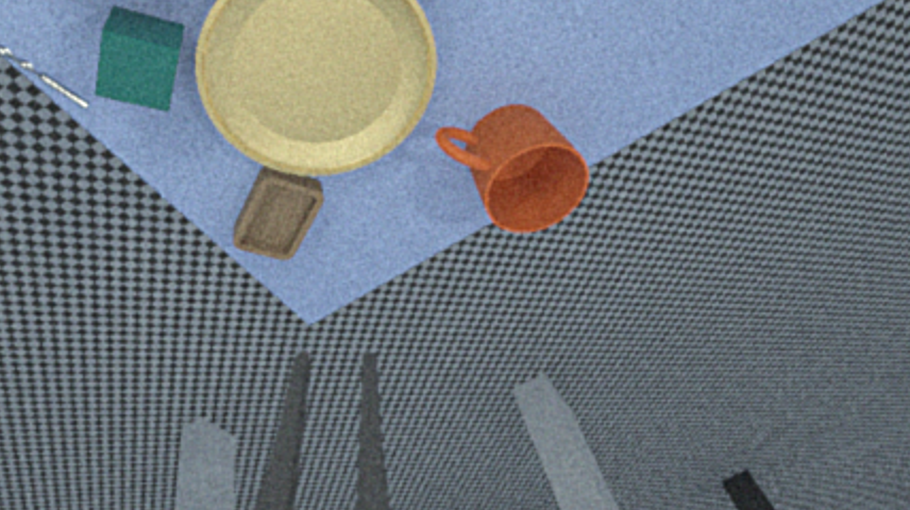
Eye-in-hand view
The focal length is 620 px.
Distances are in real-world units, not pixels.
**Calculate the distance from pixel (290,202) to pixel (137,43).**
About 19 cm

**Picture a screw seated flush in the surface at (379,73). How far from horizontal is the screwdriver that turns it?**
About 90 degrees

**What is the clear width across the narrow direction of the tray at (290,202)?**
About 4 cm

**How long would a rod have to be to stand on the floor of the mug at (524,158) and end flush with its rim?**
About 7 cm

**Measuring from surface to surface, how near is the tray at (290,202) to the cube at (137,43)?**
About 10 cm

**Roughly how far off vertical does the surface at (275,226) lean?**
About 90 degrees

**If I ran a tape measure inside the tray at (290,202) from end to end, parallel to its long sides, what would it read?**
About 7 cm

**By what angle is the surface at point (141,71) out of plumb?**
About 90 degrees

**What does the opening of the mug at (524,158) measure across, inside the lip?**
About 8 cm

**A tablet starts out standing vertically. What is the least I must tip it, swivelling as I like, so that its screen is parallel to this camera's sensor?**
About 45 degrees

